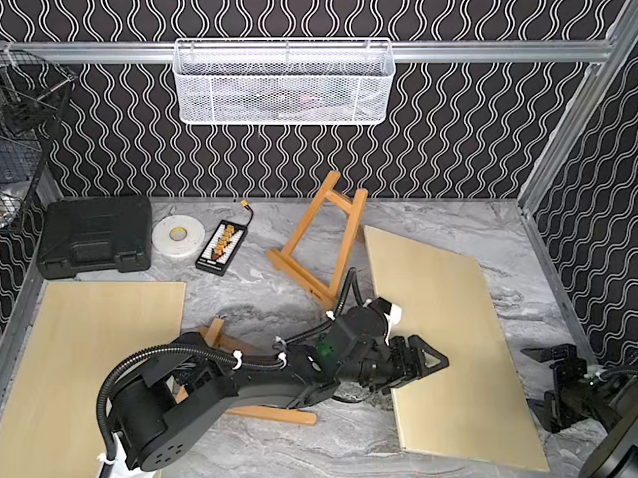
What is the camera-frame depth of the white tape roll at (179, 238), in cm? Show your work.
Edges: (152, 238), (206, 238)
True size ~ 12.5 cm
Size in the image = 206 - 152 = 54 px
Focal length ~ 500 px
Distance from the camera = focal length * true size / size in the image = 500 * 12.5 / 54 = 115.7 cm
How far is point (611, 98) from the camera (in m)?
0.978
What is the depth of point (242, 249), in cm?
114.0
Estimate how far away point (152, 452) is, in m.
0.495
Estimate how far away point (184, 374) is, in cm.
56.8
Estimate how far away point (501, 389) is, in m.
0.951
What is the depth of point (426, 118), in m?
1.098
